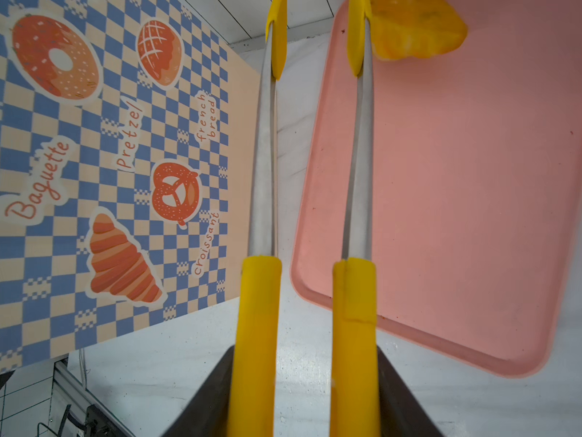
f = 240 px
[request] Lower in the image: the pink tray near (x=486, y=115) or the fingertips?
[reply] The fingertips.
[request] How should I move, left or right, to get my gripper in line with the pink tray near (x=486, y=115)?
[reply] Right.
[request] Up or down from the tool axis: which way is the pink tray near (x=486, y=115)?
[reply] Up.
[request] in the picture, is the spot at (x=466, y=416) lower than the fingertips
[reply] Yes.
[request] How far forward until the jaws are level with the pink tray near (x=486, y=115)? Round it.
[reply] 21 centimeters.
